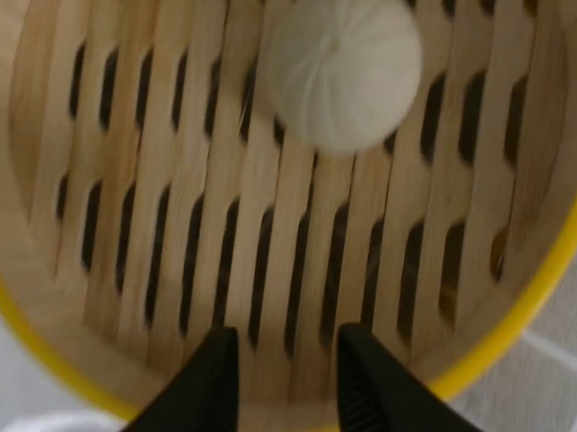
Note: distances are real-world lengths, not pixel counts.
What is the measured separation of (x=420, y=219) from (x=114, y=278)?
0.12 meters

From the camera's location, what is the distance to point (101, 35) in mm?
228

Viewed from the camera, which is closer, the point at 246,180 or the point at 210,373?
the point at 210,373

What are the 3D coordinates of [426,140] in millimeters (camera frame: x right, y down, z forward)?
(51, -28, 206)

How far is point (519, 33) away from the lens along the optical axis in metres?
0.20

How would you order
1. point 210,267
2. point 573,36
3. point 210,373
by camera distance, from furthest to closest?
point 210,267 > point 573,36 > point 210,373

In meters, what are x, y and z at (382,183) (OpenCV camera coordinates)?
(0.035, -0.012, 0.208)

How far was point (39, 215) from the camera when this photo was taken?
215 millimetres

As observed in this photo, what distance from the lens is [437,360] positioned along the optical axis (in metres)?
0.18

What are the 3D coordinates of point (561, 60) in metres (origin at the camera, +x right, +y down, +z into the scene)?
(0.090, -0.052, 0.187)

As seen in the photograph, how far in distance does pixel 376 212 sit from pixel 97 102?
0.12 m

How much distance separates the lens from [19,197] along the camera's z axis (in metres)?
0.21

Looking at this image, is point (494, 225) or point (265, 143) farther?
point (265, 143)

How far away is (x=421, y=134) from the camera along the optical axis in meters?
0.21

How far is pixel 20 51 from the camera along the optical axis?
0.21 meters

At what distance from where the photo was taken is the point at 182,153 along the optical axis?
22.0cm

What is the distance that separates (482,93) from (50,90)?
0.17 m

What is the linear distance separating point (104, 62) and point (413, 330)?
6.45 inches

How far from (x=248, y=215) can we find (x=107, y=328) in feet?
0.24

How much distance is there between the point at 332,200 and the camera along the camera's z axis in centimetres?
21.0

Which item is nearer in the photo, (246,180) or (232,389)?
(232,389)

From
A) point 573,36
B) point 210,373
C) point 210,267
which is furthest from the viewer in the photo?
point 210,267

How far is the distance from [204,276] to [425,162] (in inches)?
3.73
